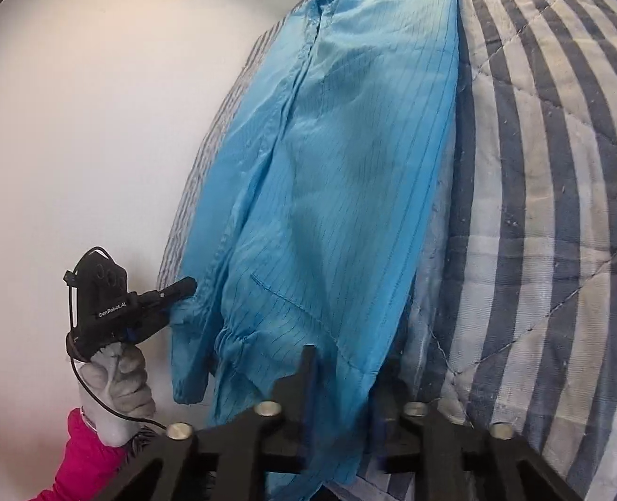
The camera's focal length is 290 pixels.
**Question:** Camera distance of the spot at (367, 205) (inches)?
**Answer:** 4.6 in.

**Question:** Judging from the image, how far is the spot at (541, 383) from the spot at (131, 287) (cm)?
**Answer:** 62.7 cm.

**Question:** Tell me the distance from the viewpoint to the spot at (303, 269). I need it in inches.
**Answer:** 5.7 in.

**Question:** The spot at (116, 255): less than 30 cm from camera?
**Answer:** No.

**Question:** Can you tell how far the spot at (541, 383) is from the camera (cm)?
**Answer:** 6.2 cm.

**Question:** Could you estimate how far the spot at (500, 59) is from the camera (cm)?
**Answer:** 9.6 cm.

